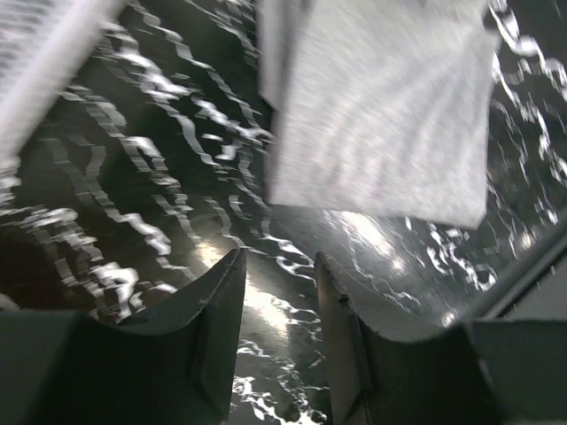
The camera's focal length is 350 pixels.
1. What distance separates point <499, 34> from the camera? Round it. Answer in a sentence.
I'd say 36 centimeters.
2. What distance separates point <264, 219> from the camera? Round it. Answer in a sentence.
I'd say 35 centimeters.
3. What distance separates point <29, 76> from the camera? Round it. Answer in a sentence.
I'd say 28 centimeters.
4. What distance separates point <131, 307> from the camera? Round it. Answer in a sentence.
I'd say 34 centimeters.
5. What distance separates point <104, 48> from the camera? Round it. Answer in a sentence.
I'd say 31 centimeters.
